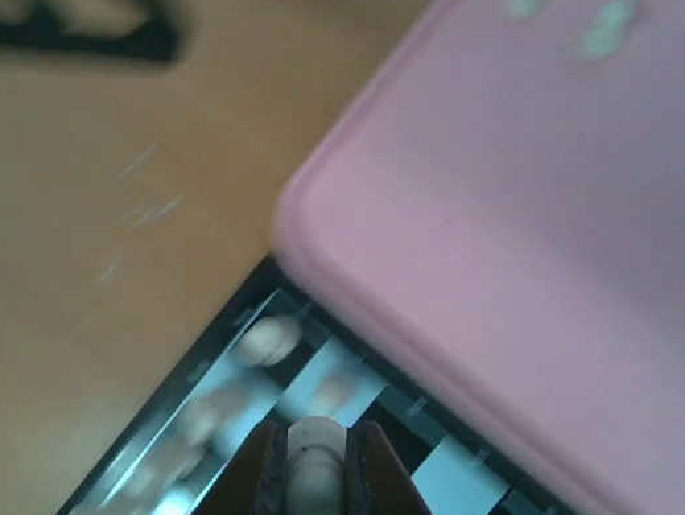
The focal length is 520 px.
What's the camera depth reading for the surface at 164,303, in cm? Answer in JSON. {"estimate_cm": 25}
Tell me the distance between the camera and the surface at 642,324. Give it in cm. Answer in JSON. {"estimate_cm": 22}
What distance separates the surface at 283,322 from the camera, in cm? Answer in JSON. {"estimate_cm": 23}
How far off is the surface at 544,196 from whoever took this picture, in cm? Answer in JSON. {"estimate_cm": 24}
Give the 3D distance separating the surface at 544,196 and the surface at 364,361. Give it in cm. Answer in JSON. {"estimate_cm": 11}
What's the length of the vector from the surface at 405,57 to the surface at 642,324, in cm? Answer in JSON. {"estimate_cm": 16}
The surface at 405,57 — depth, in cm? Answer in JSON. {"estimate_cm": 25}
I want to know how far the surface at 518,66 is from the surface at 164,303. Give it in cm. Answer in JSON. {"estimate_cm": 20}
